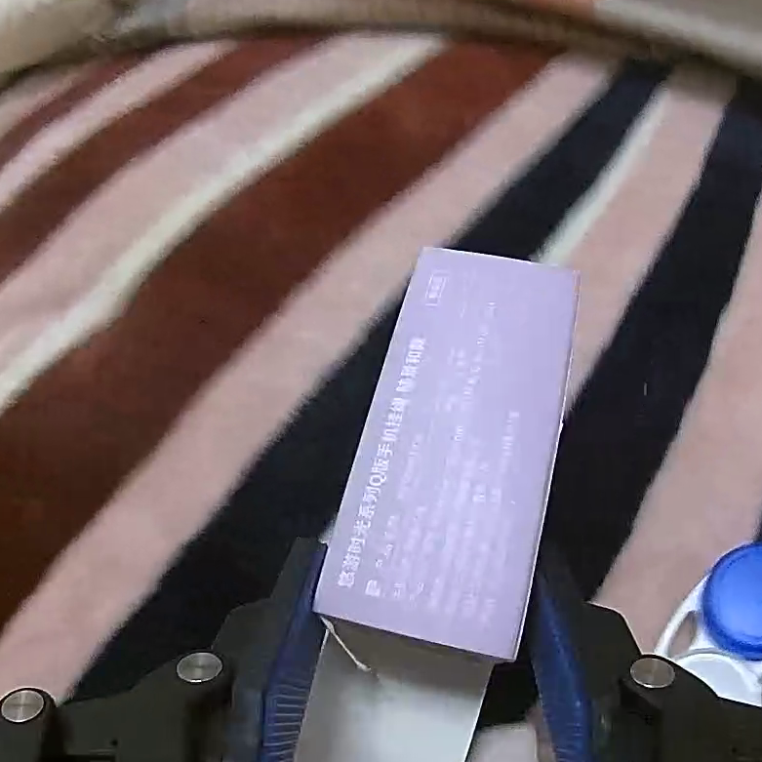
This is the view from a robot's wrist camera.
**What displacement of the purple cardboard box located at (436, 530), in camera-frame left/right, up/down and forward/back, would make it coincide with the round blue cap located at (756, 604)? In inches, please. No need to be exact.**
right 3; down 1; forward 1

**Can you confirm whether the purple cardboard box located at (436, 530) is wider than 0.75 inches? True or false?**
True.

